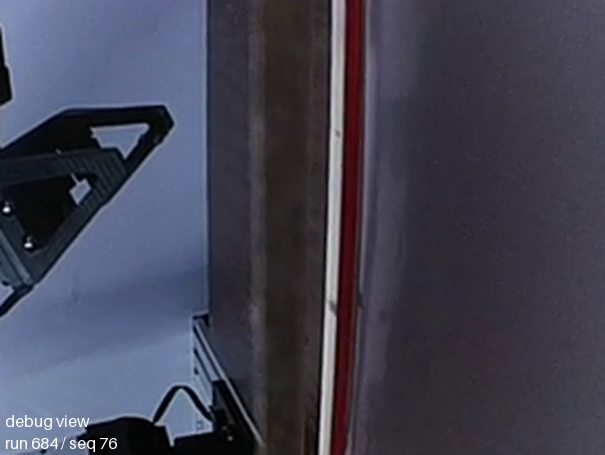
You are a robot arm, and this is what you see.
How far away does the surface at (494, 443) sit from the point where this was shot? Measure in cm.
Roughly 27.4 cm
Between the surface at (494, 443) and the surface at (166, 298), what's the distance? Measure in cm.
Roughly 55.5 cm
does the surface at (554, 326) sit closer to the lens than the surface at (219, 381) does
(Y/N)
Y
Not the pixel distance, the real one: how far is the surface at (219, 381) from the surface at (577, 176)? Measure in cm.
Roughly 55.2 cm
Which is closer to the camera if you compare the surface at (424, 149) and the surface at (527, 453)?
The surface at (527, 453)
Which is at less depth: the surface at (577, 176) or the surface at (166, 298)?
The surface at (577, 176)
